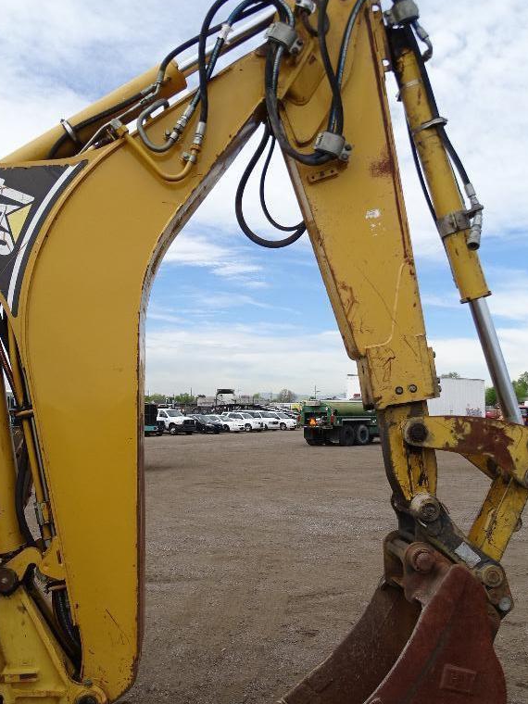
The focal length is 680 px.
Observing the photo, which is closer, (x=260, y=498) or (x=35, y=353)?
(x=35, y=353)

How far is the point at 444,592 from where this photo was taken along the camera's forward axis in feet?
7.35

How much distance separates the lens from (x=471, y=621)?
224 cm

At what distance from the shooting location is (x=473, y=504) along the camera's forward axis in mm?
10816

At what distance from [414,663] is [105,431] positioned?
1288 millimetres

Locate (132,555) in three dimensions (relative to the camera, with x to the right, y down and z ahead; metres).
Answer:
(-0.47, 0.73, 2.40)

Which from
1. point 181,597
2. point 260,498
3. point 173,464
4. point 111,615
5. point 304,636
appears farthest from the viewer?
point 173,464

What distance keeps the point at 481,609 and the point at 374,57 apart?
2.11 meters

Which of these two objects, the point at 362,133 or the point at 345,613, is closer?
the point at 362,133

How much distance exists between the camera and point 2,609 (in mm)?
2414

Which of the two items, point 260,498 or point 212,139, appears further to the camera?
point 260,498

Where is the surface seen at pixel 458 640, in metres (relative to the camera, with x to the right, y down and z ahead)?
(0.63, 0.93, 2.21)

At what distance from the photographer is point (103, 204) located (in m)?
2.57

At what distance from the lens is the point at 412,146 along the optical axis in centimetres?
290

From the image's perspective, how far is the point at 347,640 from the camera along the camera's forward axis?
3.05m

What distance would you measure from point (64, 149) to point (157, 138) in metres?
0.40

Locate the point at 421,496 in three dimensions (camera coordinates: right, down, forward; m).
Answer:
(0.58, 0.54, 2.55)

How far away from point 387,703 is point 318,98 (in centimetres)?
221

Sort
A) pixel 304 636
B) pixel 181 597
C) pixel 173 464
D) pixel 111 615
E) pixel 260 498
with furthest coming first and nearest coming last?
pixel 173 464 > pixel 260 498 > pixel 181 597 > pixel 304 636 > pixel 111 615

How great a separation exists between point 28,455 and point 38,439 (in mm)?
118

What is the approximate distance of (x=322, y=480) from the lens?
14.3 m

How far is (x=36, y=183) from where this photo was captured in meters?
2.54

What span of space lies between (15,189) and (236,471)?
14.0m
